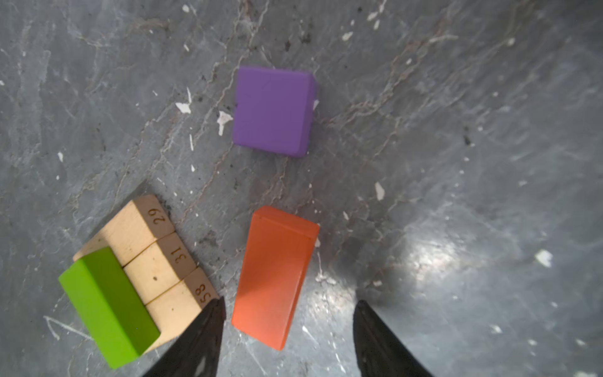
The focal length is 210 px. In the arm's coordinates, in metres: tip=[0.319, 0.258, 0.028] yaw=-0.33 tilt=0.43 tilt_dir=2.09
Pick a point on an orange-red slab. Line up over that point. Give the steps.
Orange-red slab: at (277, 277)
Going straight down, the gripper lands at: (288, 306)
Offset right in the picture ~ -0.005 m
Offset up in the picture ~ 0.013 m
Picture right, in the arm's axes = (cos(yaw), sin(yaw)) = (cos(-0.33), sin(-0.33)) = (0.946, -0.324)
Picture up, in the arm's axes = (-sin(yaw), cos(yaw)) = (0.324, 0.946)
Move = offset right * picture right + offset up * picture up = -0.005 * (0.946, -0.324) + 0.013 * (0.324, 0.946) = (-0.001, 0.014) m
Goal = tip + move = (0.319, 0.258) + (-0.001, 0.014) = (0.318, 0.272) m
Distance to move = sqrt((-0.001)**2 + 0.014**2) = 0.014 m
Lined up before moving (within 0.02 m)? 0.014 < 0.02, so yes
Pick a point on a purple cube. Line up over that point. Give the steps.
Purple cube: at (274, 109)
Going straight down, the gripper lands at: (288, 306)
Offset right in the picture ~ -0.005 m
Offset up in the picture ~ 0.081 m
Picture right, in the arm's axes = (cos(yaw), sin(yaw)) = (cos(-0.33), sin(-0.33)) = (0.946, -0.324)
Picture up, in the arm's axes = (-sin(yaw), cos(yaw)) = (0.324, 0.946)
Move = offset right * picture right + offset up * picture up = -0.005 * (0.946, -0.324) + 0.081 * (0.324, 0.946) = (0.022, 0.078) m
Goal = tip + move = (0.319, 0.258) + (0.022, 0.078) = (0.341, 0.336) m
Distance to move = sqrt(0.022**2 + 0.078**2) = 0.081 m
Lined up before moving (within 0.02 m)? 0.081 >= 0.02, so no
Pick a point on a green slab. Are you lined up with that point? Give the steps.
Green slab: at (107, 303)
Going straight down, the gripper lands at: (288, 306)
Offset right in the picture ~ -0.096 m
Offset up in the picture ~ -0.010 m
Picture right, in the arm's axes = (cos(yaw), sin(yaw)) = (cos(-0.33), sin(-0.33)) = (0.946, -0.324)
Picture up, in the arm's axes = (-sin(yaw), cos(yaw)) = (0.324, 0.946)
Move = offset right * picture right + offset up * picture up = -0.096 * (0.946, -0.324) + (-0.010) * (0.324, 0.946) = (-0.094, 0.022) m
Goal = tip + move = (0.319, 0.258) + (-0.094, 0.022) = (0.225, 0.280) m
Distance to move = sqrt((-0.094)**2 + 0.022**2) = 0.097 m
Lined up (within 0.02 m)? 0.097 >= 0.02, so no
